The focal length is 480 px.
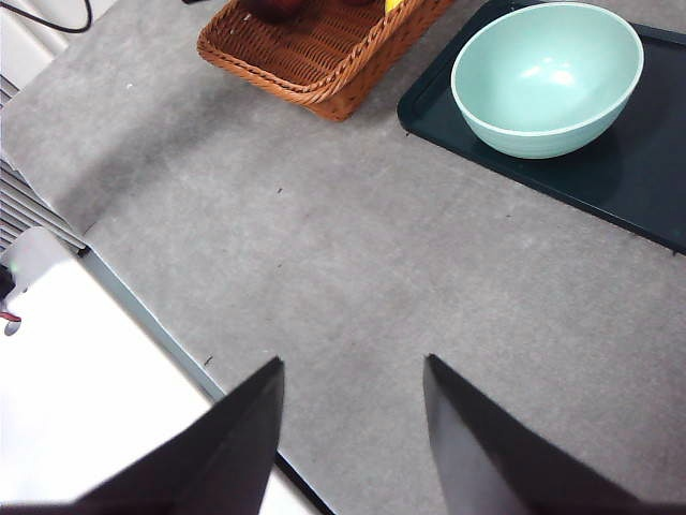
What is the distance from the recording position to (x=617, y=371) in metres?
0.280

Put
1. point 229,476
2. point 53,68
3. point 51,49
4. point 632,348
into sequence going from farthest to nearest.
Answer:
point 51,49
point 53,68
point 632,348
point 229,476

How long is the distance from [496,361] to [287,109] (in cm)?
31.4

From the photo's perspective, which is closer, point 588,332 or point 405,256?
point 588,332

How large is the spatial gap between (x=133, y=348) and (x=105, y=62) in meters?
0.432

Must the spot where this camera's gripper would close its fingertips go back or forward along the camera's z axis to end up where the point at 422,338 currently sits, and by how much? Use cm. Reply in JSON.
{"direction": "forward", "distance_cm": 20.3}

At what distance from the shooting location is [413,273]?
35.2 centimetres

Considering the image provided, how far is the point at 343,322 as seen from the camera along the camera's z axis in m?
0.351

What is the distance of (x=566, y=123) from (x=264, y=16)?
0.325 meters

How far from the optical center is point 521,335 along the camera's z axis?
307 mm

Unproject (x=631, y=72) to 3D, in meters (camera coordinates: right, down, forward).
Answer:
(0.179, -0.118, 0.310)

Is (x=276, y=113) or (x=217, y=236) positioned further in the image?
(x=276, y=113)

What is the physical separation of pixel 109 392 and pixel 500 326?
1.009 feet

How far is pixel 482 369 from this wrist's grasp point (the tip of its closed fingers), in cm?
20.4

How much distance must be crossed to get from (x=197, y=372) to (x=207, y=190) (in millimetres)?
178

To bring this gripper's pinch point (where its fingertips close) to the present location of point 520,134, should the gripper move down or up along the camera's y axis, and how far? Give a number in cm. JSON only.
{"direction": "up", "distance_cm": 10.7}

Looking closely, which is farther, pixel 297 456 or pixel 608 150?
pixel 608 150

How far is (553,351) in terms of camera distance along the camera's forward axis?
0.974ft

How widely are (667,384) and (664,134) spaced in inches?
6.85

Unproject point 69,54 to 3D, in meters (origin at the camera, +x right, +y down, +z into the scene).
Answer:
(-0.402, -0.287, 0.689)

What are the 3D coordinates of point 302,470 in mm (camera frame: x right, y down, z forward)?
(-31, 138, 313)

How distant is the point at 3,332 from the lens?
1.521 feet

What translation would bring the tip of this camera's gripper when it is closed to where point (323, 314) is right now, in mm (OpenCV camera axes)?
(-22, 14, 237)

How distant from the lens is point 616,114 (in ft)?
1.004

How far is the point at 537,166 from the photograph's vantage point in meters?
0.357

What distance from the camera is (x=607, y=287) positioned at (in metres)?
0.304

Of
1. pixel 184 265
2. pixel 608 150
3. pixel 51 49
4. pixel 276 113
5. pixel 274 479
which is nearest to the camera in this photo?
pixel 274 479
